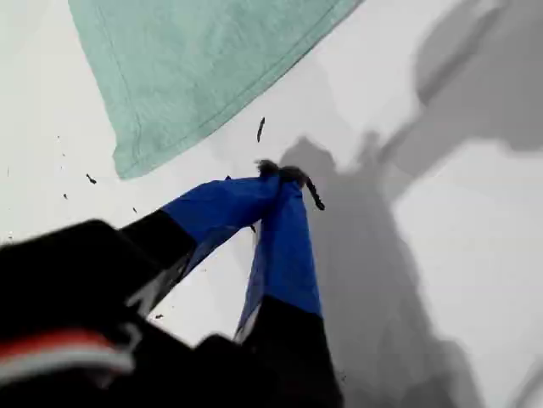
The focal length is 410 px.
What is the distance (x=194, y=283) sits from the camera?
0.735 ft

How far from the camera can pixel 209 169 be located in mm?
207

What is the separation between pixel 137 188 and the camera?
247mm
